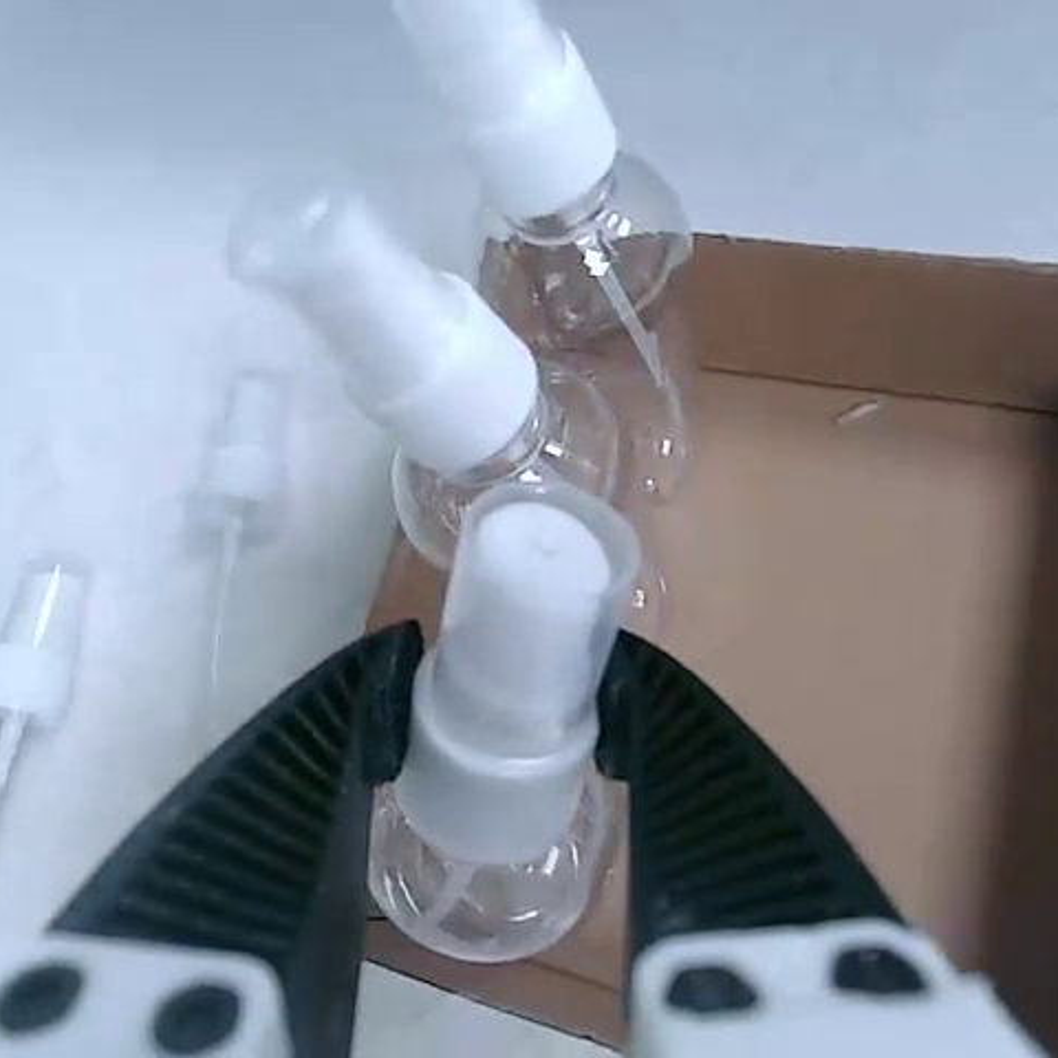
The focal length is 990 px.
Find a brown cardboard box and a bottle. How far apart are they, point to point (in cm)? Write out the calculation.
Brown cardboard box: pixel (944, 594), depth ≈ 22.9 cm
Bottle: pixel (494, 827), depth ≈ 13.0 cm
Gap across the image ≈ 10.2 cm
Depth gap = 22.9 - 13.0 = 9.9 cm
Total distance = √(gap across the image² + depth gap²) = √(10.2² + 9.9²) = 14.2 cm
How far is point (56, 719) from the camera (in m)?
0.260
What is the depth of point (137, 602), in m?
0.278
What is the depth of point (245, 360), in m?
0.300
